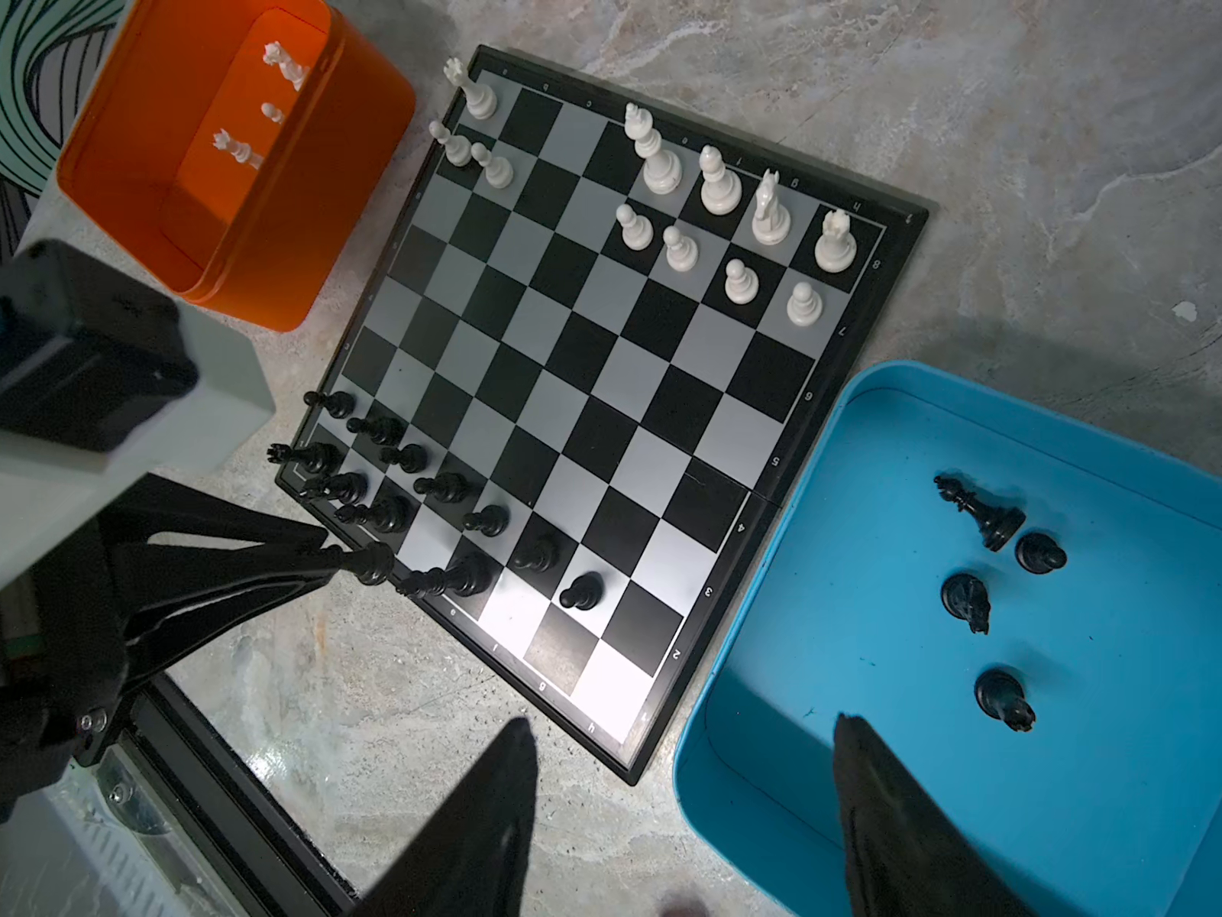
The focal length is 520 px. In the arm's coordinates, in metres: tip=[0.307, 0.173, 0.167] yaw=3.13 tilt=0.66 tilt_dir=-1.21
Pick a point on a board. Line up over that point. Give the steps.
Board: pixel (623, 403)
Going straight down, the gripper lands at: (766, 612)
Gap right in the picture ≈ -0.068 m
Gap up in the picture ≈ 0.096 m
Picture right, in the arm's axes = (cos(yaw), sin(yaw)) = (cos(3.13), sin(3.13)) = (-1.000, 0.012)
Picture up, in the arm's axes = (-sin(yaw), cos(yaw)) = (-0.012, -1.000)
Move = gap right × picture right + gap up × picture up = -0.068 × (-1.000, 0.012) + 0.096 × (-0.012, -1.000) = (0.067, -0.097) m
Goal = tip + move = (0.307, 0.173) + (0.067, -0.097) = (0.374, 0.076) m
Distance to move = √(0.067² + (-0.097)²) = 0.118 m
Already lined up (within 0.02 m)? 0.118 ≥ 0.02, so no
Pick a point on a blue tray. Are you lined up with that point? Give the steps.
Blue tray: pixel (1193, 788)
Going straight down, the gripper lands at: (766, 612)
Gap right in the picture ≈ 0.159 m
Gap up in the picture ≈ -0.055 m
Picture right, in the arm's axes = (cos(yaw), sin(yaw)) = (cos(3.13), sin(3.13)) = (-1.000, 0.012)
Picture up, in the arm's axes = (-sin(yaw), cos(yaw)) = (-0.012, -1.000)
Move = gap right × picture right + gap up × picture up = 0.159 × (-1.000, 0.012) + (-0.055) × (-0.012, -1.000) = (-0.158, 0.057) m
Goal = tip + move = (0.307, 0.173) + (-0.158, 0.057) = (0.149, 0.230) m
Distance to move = √((-0.158)² + 0.057²) = 0.168 m
Lined up (within 0.02 m)? 0.168 ≥ 0.02, so no
